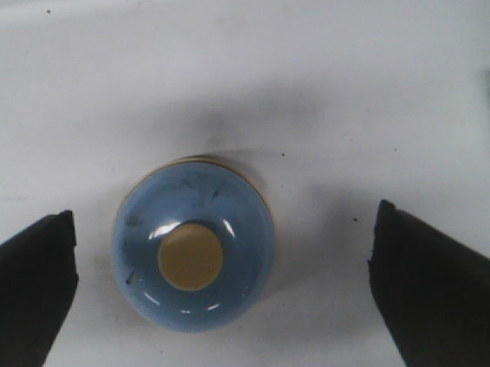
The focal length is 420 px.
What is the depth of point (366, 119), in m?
0.18
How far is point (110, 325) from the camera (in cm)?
17.1
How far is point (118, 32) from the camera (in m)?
0.18
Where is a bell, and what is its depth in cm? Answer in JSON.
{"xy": [194, 254], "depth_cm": 13.5}
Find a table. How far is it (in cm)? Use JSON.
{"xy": [206, 67], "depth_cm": 18.1}
